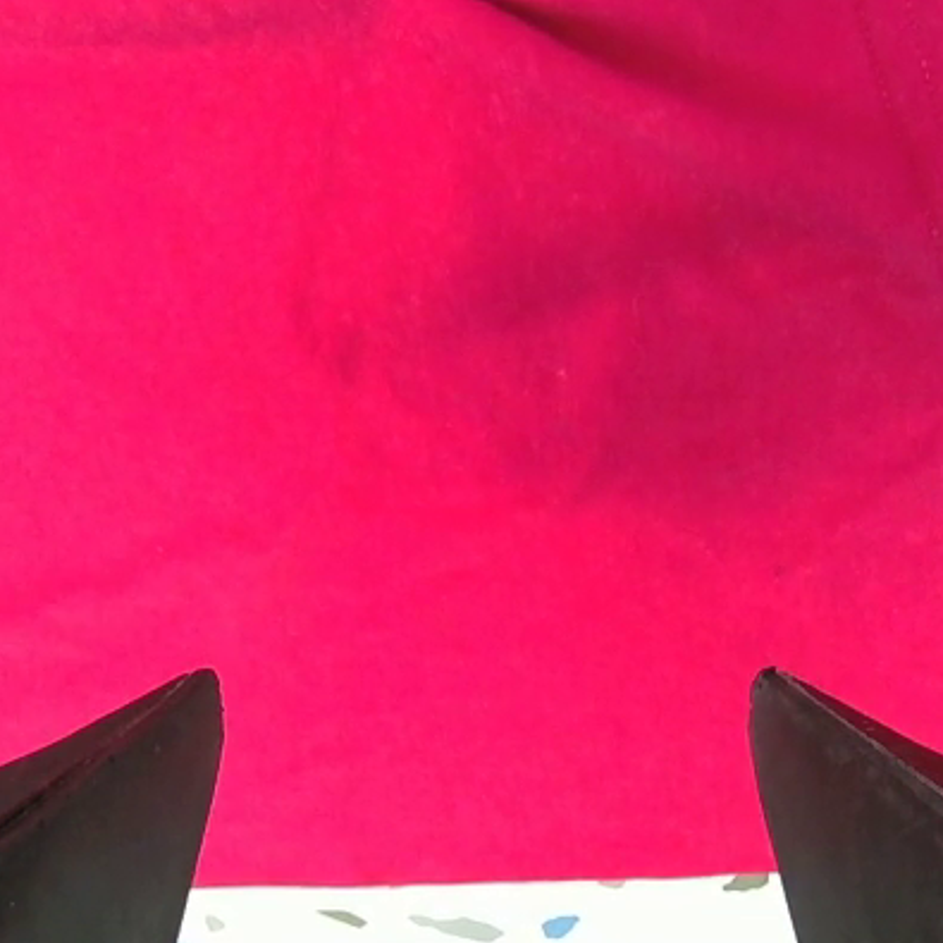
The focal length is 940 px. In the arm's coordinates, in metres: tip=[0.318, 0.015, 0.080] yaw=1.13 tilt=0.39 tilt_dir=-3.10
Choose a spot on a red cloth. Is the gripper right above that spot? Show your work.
Red cloth: pixel (490, 373)
Going straight down, the gripper lands at: (547, 499)
Offset right in the picture: about -0.012 m
Offset up in the picture: about 0.028 m
Picture right, in the arm's axes = (cos(yaw), sin(yaw)) = (cos(1.13), sin(1.13)) = (0.427, 0.904)
Picture up, in the arm's axes = (-sin(yaw), cos(yaw)) = (-0.904, 0.427)
Move = offset right * picture right + offset up * picture up = -0.012 * (0.427, 0.904) + 0.028 * (-0.904, 0.427) = (-0.030, 0.001) m
New position = tip + move = (0.318, 0.015) + (-0.030, 0.001) = (0.288, 0.016) m
Distance to move = sqrt((-0.030)^2 + 0.001^2) = 0.030 m
Lined up (within 0.02 m)? 0.030 >= 0.02, so no
